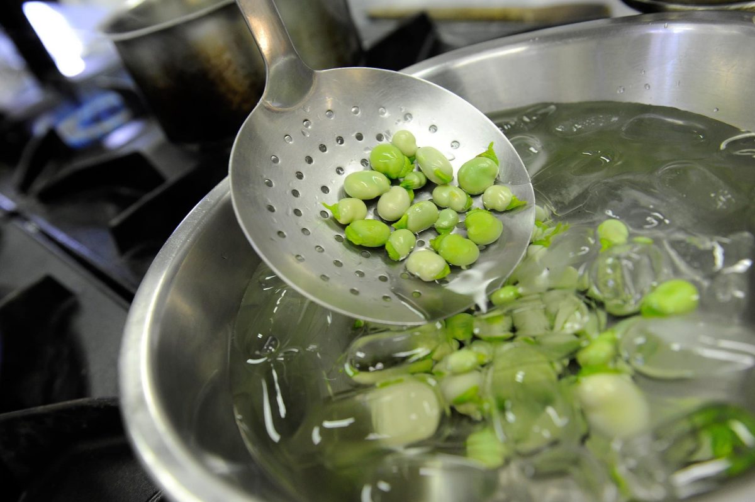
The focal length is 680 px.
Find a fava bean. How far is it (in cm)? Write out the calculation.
Pixel: (671, 299)
Endpoints: (639, 308), (697, 291)
Size in the image = sqrt((697 - 639)^2 + (308 - 291)^2) = 60 px
Physical size ≈ 1.9 cm
Distance from the camera = focal length * physical size / size in the image = 680 * 1.9 / 60 = 21.5 cm
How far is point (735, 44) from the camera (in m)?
0.271
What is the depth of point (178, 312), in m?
0.226
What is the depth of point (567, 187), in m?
0.276
